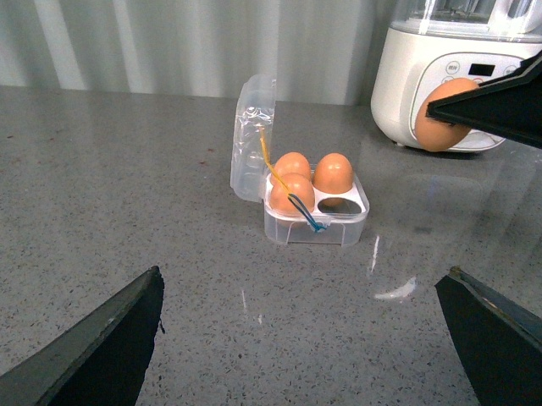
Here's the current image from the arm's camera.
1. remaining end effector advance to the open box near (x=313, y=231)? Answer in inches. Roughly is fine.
About 7 inches along the axis.
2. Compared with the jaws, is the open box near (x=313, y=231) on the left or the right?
It's right for the open box near (x=313, y=231).
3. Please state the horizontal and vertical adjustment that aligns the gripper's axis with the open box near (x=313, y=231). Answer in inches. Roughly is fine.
It's 1 inch to the right and 4 inches down.
